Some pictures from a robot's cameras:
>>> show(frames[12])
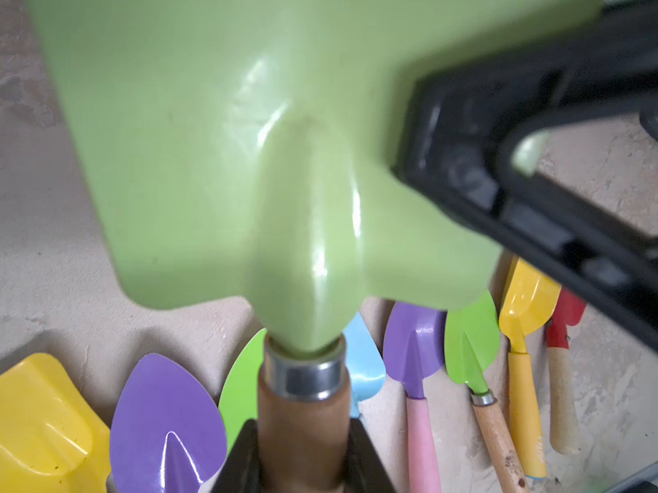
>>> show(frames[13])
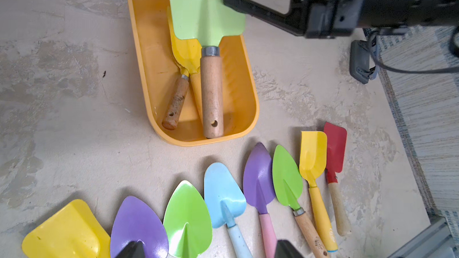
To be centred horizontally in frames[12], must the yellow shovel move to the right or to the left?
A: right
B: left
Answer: A
